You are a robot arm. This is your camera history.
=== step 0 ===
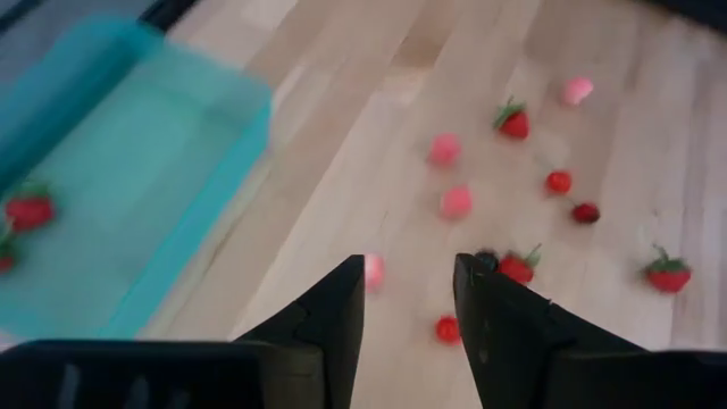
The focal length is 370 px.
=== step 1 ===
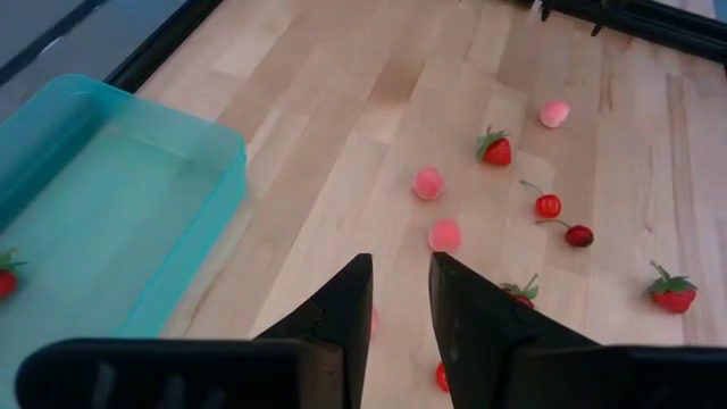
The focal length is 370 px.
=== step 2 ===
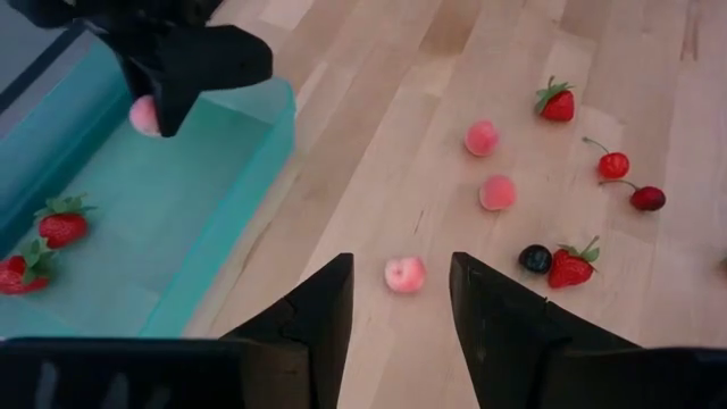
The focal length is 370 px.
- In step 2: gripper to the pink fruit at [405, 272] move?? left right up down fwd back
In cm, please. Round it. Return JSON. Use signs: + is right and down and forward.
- {"right_cm": 2, "down_cm": 9, "forward_cm": 16}
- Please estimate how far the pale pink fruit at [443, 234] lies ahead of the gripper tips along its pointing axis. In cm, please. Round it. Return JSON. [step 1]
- {"result_cm": 22}
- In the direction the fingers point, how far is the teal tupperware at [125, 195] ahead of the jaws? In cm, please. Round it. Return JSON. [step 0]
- {"result_cm": 22}
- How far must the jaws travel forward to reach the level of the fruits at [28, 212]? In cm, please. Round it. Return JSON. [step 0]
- {"result_cm": 18}
